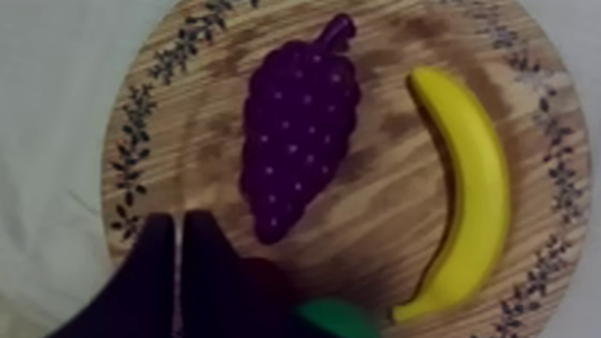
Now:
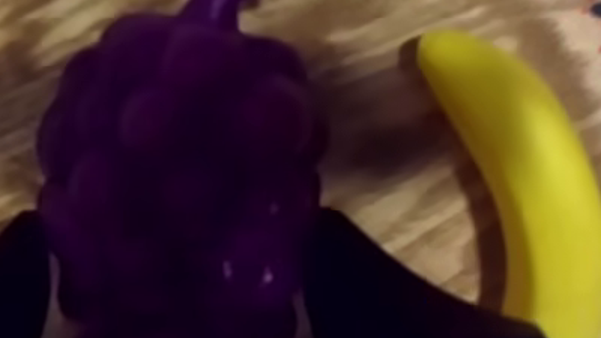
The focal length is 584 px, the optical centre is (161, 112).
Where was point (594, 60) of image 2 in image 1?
[507, 88]
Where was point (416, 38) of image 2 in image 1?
[412, 72]
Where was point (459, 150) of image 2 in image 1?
[433, 128]
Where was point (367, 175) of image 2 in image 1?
[387, 136]
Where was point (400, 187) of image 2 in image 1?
[403, 144]
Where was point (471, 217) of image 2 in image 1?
[440, 163]
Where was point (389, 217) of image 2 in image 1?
[398, 158]
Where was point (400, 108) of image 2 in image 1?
[404, 105]
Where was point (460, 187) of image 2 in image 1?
[435, 147]
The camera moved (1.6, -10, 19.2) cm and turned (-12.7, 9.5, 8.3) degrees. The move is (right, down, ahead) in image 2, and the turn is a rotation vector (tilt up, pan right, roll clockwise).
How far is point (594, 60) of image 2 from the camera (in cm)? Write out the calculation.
Same point in image 1: (507, 88)
Lens distortion: too large to triangulate
Depth ≈ 14.7 cm
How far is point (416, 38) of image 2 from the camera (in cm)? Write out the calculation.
Same point in image 1: (412, 72)
Lens distortion: too large to triangulate
Depth ≈ 16.2 cm
